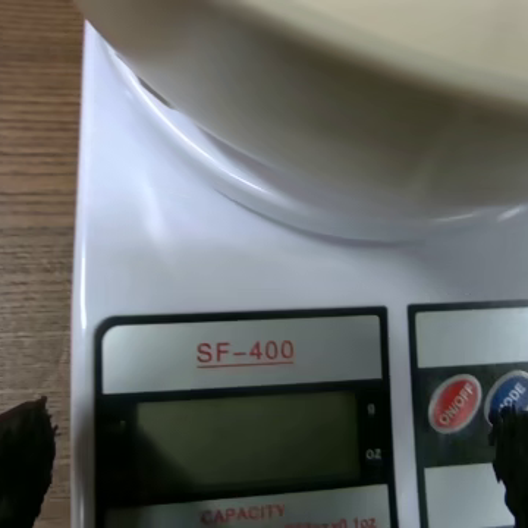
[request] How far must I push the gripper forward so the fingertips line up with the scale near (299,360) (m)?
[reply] 0.019 metres
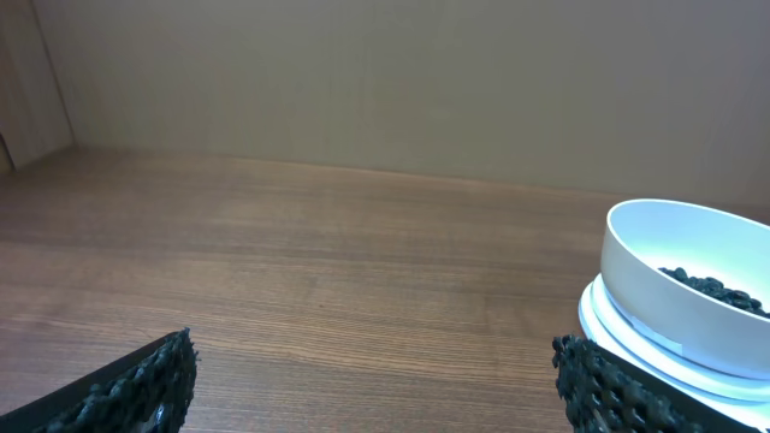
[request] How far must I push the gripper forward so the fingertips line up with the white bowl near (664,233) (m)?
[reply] 0.246 metres
